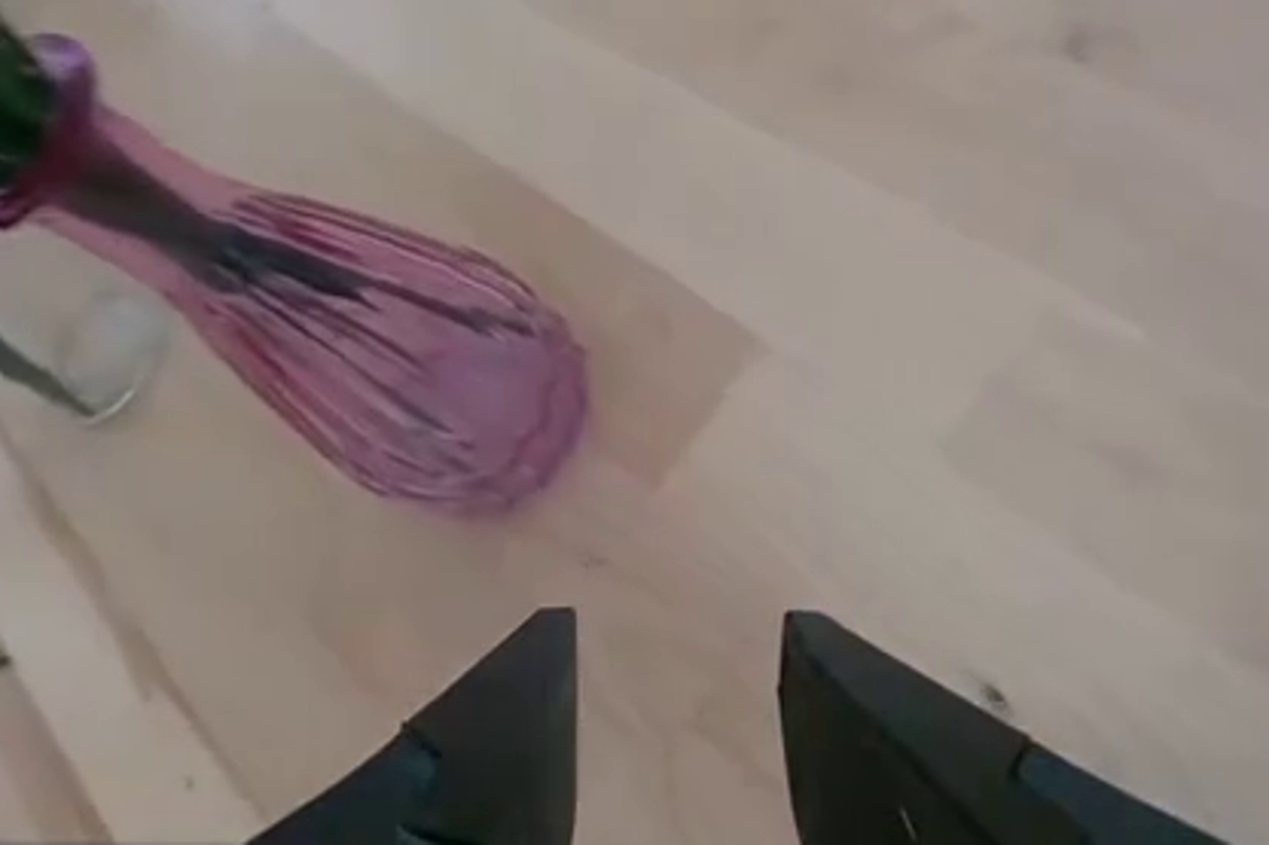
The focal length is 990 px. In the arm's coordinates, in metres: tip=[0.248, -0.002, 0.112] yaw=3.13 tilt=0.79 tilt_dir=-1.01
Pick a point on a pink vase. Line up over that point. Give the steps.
Pink vase: at (376, 346)
Where the gripper would land: (910, 699)
Offset right in the picture ≈ -0.097 m
Offset up in the picture ≈ 0.075 m
Picture right, in the arm's axes = (cos(yaw), sin(yaw)) = (cos(3.13), sin(3.13)) = (-1.000, 0.012)
Picture up, in the arm's axes = (-sin(yaw), cos(yaw)) = (-0.012, -1.000)
Move = offset right × picture right + offset up × picture up = -0.097 × (-1.000, 0.012) + 0.075 × (-0.012, -1.000) = (0.096, -0.076) m
New position = tip + move = (0.248, -0.002) + (0.096, -0.076) = (0.344, -0.078) m
Distance to move = √(0.096² + (-0.076)²) = 0.122 m
Lined up already (within 0.02 m)? 0.122 ≥ 0.02, so no
